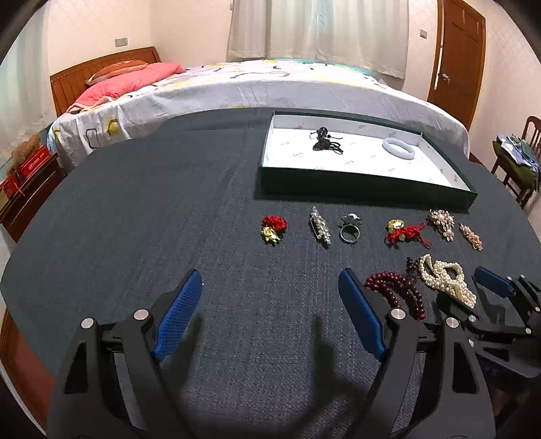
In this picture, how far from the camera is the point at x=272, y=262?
The point at x=272, y=262 sits about 170 mm away.
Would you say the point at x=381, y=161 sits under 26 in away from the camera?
yes
